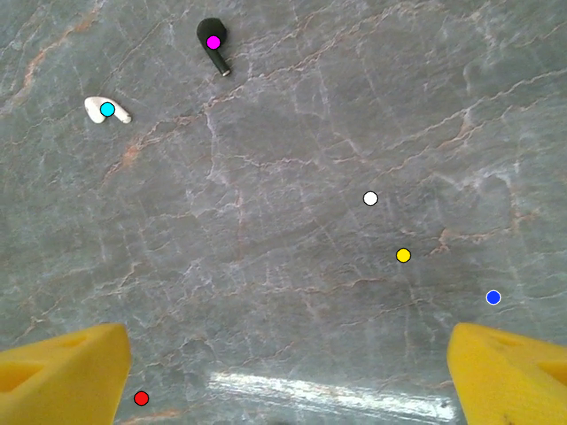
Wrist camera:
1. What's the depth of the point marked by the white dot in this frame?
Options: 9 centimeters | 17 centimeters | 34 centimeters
17 centimeters
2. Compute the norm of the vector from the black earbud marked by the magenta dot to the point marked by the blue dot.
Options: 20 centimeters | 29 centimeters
20 centimeters
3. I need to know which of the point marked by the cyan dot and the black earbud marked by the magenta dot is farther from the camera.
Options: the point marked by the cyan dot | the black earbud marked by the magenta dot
the point marked by the cyan dot
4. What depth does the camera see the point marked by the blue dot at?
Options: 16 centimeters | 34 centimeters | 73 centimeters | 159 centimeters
16 centimeters
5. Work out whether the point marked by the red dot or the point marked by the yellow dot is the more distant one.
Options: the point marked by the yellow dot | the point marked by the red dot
the point marked by the red dot
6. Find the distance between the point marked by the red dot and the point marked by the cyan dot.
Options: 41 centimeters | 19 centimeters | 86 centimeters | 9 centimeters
19 centimeters
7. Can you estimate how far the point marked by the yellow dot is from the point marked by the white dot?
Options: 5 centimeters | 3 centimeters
3 centimeters
